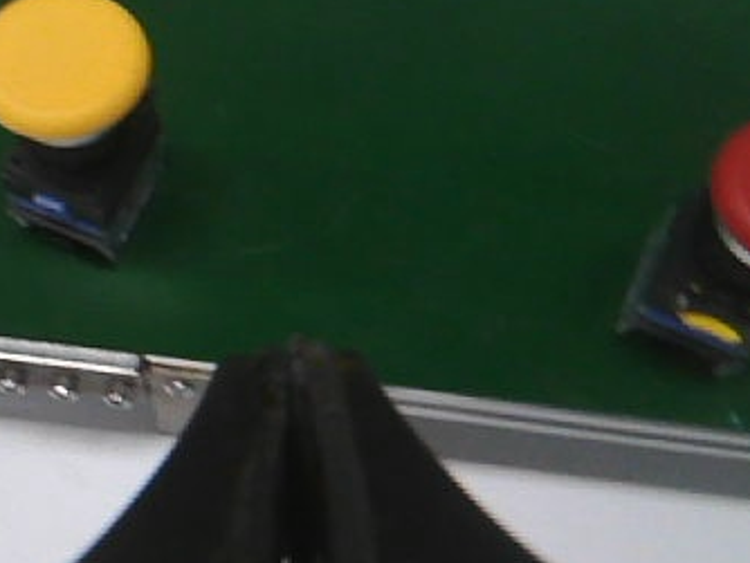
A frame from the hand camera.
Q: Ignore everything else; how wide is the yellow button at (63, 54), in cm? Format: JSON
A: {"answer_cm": 4.0}
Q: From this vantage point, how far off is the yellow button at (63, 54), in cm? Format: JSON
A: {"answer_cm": 25.2}
